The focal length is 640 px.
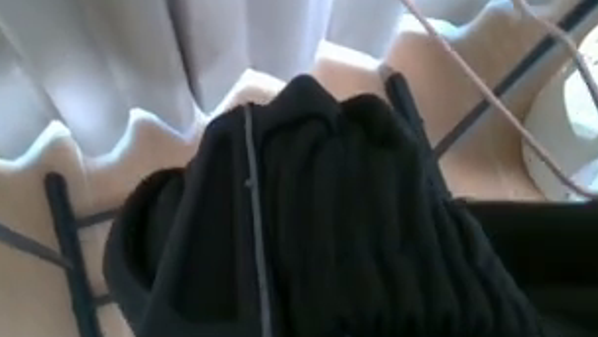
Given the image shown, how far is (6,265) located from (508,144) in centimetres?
108.4

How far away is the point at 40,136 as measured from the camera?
4.147 feet

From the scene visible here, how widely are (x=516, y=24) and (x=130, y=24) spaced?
93.2 cm

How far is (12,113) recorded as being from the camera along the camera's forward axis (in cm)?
111.1

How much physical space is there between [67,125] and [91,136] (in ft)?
0.377

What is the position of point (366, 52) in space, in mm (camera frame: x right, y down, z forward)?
(143, -252, 1417)

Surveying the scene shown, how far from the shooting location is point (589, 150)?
1.086 meters

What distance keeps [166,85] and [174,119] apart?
0.183 m

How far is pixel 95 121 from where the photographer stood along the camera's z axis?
1184 mm

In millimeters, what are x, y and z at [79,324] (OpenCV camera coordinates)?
(-432, 306, 1242)

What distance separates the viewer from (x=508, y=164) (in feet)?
4.651

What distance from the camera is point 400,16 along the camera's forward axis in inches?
49.18

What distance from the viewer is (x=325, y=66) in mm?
1430

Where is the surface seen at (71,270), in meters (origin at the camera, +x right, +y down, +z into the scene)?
(-0.454, 0.204, 1.257)

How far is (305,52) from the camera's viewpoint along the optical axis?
1255mm

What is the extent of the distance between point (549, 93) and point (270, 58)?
524 mm

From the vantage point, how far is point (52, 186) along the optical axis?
1.312 meters
